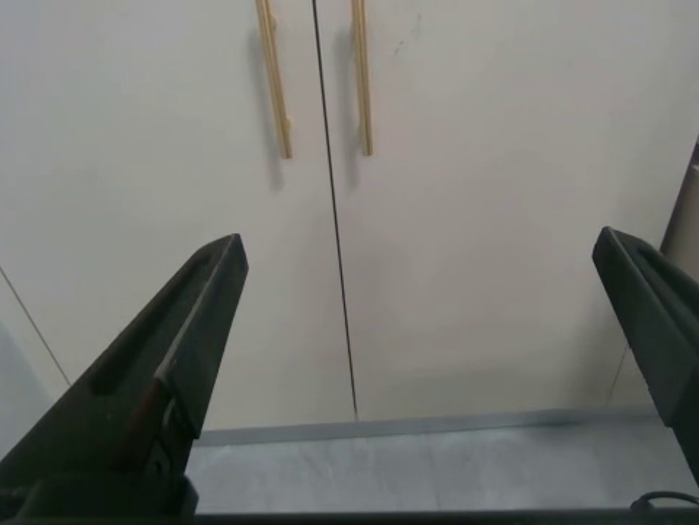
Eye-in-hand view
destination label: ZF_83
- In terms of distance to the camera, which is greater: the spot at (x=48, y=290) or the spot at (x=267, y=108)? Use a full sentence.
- Of the spot at (x=48, y=290) and the spot at (x=267, y=108), the one sitting further away is the spot at (x=48, y=290).
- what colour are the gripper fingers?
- black or very dark grey
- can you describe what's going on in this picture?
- the camera is facing a pair of closed, pale cupboard doors with slim vertical handles near the top. two dark gripper fingers reach in from the left and right sides, with nothing held between them. a pale grey surface runs along the bottom.
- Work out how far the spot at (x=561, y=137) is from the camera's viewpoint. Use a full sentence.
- The camera sees the spot at (x=561, y=137) at a depth of 0.49 metres.
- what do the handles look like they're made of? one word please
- metal
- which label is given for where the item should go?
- it should go to ZF_83.
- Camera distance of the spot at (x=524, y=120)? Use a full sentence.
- The depth of the spot at (x=524, y=120) is 0.48 metres.
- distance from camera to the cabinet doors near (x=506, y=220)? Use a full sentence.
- Looking through the camera, the cabinet doors near (x=506, y=220) is about 0.54 metres away.
